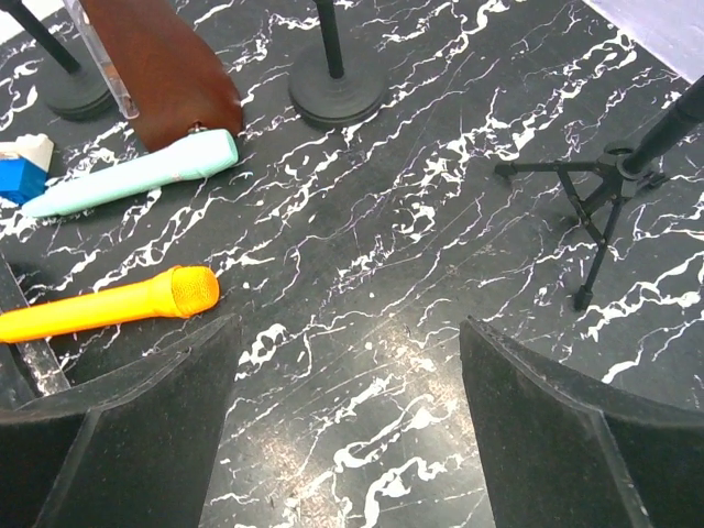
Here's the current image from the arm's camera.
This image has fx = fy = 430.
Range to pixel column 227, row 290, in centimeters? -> 43.4
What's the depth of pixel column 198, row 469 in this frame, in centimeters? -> 11.0
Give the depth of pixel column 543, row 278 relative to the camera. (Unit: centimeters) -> 41.2
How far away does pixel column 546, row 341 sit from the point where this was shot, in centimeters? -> 39.6
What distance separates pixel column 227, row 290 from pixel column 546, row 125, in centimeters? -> 37.8
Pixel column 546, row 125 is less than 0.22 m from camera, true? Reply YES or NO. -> NO
